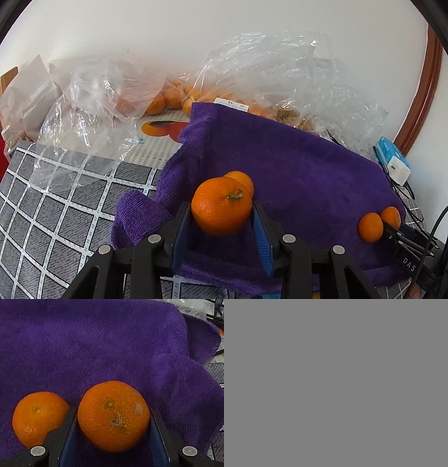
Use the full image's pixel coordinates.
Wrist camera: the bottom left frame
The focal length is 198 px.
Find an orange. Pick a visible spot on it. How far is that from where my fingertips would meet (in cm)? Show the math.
Where the fingertips would meet: pixel (115, 418), depth ~ 12.9 cm
Orange: pixel (113, 414), depth ~ 9.7 cm
Forward = object depth - fingertip depth = 9.7 - 12.9 = -3.2 cm
Right of the fingertips ~ -0.1 cm
Down from the fingertips ~ -1.1 cm
Straight-line distance = sqrt(forward**2 + right**2 + down**2) = sqrt((-3.2)**2 + (-0.1)**2 + (-1.1)**2) = 3.4 cm
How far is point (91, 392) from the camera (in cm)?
10.9
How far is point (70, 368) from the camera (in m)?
0.170
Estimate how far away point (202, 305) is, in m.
0.236
